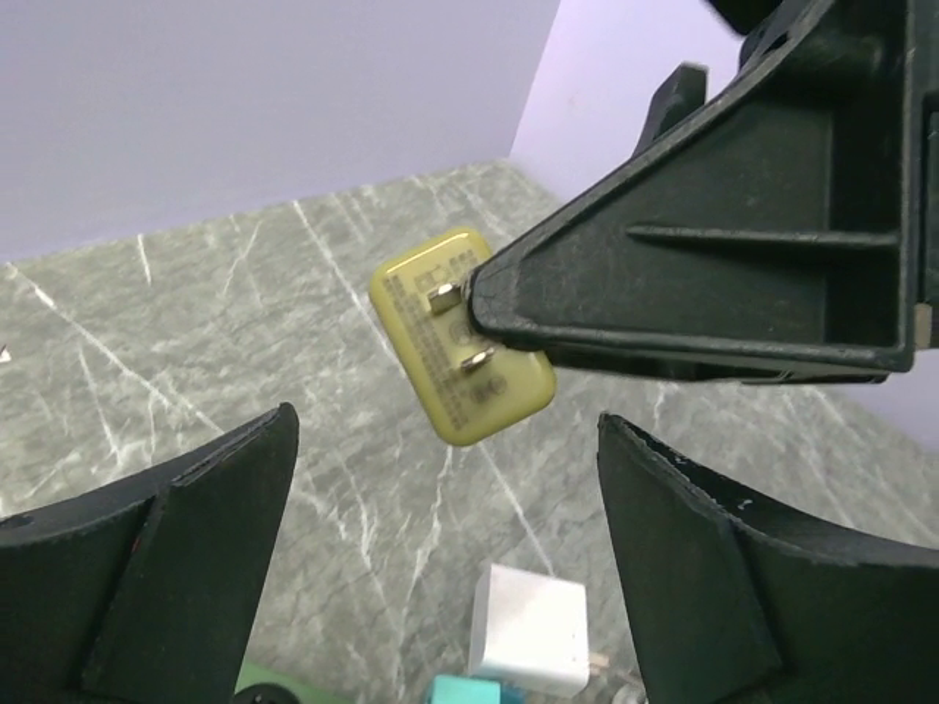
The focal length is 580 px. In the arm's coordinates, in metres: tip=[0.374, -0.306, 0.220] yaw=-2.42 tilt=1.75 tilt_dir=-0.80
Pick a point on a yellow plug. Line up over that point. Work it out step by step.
Yellow plug: pixel (462, 335)
Spot straight below the gripper: (345, 700)
Offset right in the picture ≈ -0.005 m (as if seen from straight overhead; perspective puts the point's pixel right of the landing spot)
Offset up in the picture ≈ -0.015 m (as if seen from straight overhead; perspective puts the point's pixel above the landing spot)
Picture right, in the arm's axes = (cos(yaw), sin(yaw)) = (cos(-2.42), sin(-2.42)) = (-0.751, -0.661)
Picture up, in the arm's axes = (-sin(yaw), cos(yaw)) = (0.661, -0.751)
Move = offset right · picture right + offset up · picture up = -0.005 · (-0.751, -0.661) + (-0.015) · (0.661, -0.751) = (-0.006, 0.015) m
Goal = tip + move = (0.374, -0.306) + (-0.006, 0.015) = (0.368, -0.291) m
Distance to move = √((-0.006)² + 0.015²) = 0.016 m
Already lined up (within 0.02 m)? 0.016 < 0.02, so yes
